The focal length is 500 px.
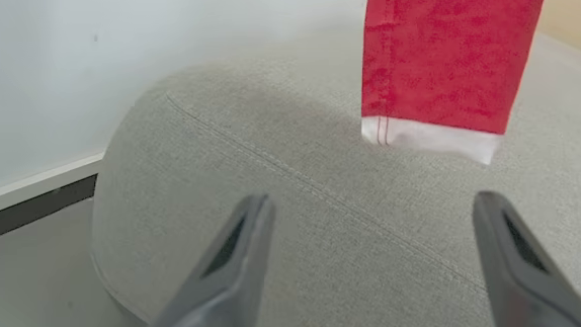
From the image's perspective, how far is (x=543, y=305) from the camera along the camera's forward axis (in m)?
0.071

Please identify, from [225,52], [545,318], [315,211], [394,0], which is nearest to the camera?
[545,318]

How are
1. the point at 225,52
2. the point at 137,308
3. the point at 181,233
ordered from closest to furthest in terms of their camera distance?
the point at 181,233, the point at 137,308, the point at 225,52

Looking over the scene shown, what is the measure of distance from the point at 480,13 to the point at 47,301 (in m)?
0.598

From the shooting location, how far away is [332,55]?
1.818ft

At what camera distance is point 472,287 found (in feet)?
1.124

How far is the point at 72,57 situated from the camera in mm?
659

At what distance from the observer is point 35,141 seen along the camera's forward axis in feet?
2.225

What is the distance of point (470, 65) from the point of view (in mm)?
269

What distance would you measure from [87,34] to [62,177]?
20.6 cm

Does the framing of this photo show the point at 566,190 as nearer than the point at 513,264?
No

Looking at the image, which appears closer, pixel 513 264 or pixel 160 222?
pixel 513 264

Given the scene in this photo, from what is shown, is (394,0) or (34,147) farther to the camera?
(34,147)

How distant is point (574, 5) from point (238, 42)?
103.3 cm

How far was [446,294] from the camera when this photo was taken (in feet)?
1.133

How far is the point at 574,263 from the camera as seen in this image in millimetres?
352

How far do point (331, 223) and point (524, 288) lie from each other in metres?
0.307

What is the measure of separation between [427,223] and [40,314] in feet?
1.588

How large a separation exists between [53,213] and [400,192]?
0.558 m

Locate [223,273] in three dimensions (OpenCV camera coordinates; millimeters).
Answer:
(-11, 19, 86)

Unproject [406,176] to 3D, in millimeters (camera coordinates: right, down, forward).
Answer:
(96, 11, 398)

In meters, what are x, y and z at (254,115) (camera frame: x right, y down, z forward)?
(-0.029, -0.041, 0.438)

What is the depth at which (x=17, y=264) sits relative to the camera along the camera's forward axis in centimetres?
66.9
